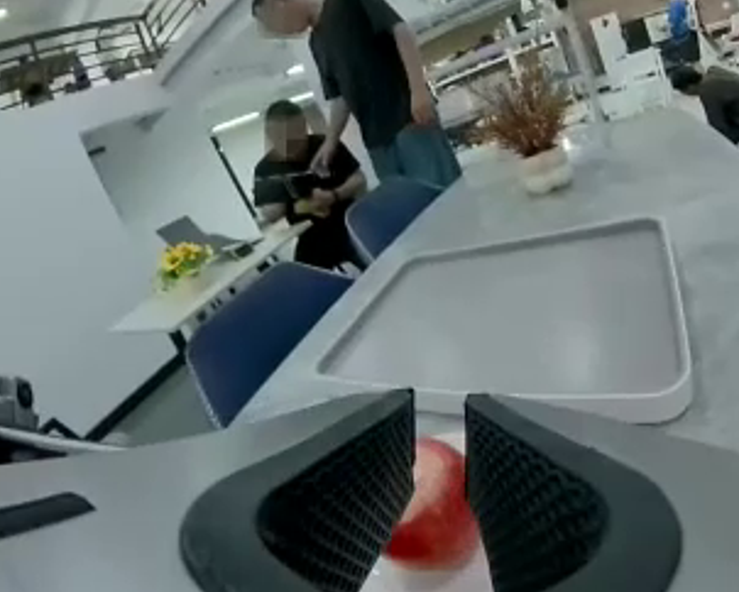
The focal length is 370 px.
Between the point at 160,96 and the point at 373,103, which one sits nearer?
the point at 373,103

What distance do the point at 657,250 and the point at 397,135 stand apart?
117.4 cm

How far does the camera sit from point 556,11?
5.514 ft

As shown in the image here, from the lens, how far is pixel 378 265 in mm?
719

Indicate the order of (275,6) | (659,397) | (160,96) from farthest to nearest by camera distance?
(160,96)
(275,6)
(659,397)

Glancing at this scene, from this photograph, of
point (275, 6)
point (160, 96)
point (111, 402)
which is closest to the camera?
point (275, 6)

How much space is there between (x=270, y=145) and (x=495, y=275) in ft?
4.569

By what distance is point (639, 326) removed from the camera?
269 mm

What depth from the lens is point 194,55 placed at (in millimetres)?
3351

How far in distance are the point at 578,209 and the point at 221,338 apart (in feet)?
2.023

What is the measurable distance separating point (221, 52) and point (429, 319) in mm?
4167

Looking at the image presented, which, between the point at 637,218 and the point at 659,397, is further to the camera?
the point at 637,218

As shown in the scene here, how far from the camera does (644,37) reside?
313.7 cm

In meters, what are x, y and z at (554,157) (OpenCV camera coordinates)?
(0.326, -0.238, 0.568)

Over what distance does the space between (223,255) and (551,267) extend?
1363 millimetres

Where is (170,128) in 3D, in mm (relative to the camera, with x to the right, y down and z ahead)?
(-2923, -2234, 4701)

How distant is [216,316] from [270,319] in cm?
9.3

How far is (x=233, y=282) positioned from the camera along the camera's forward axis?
3.907 feet

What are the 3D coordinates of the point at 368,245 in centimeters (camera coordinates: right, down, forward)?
(-0.4, -11.4, 84.8)

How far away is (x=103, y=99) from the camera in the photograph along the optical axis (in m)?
3.349

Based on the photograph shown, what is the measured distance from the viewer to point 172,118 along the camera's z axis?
471.5 centimetres

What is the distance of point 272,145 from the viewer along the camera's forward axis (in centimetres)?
152.9

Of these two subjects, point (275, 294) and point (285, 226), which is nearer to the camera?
point (275, 294)
